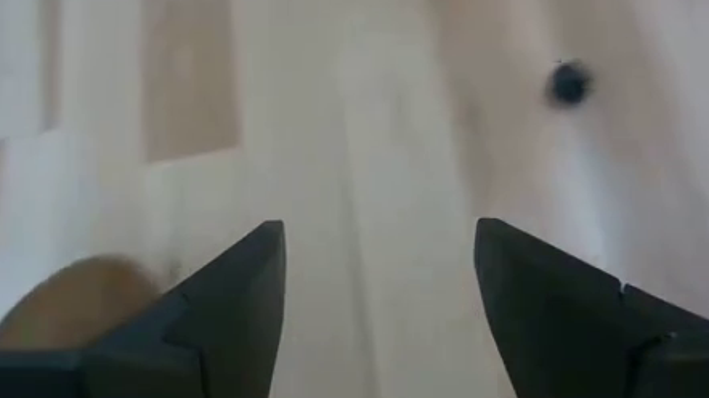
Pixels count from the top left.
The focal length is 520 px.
[request] the tiny dark round berry how wide
[reply] 0.6 inches
[request] So how far away from us is the tiny dark round berry in this picture?
[reply] 7.7 inches
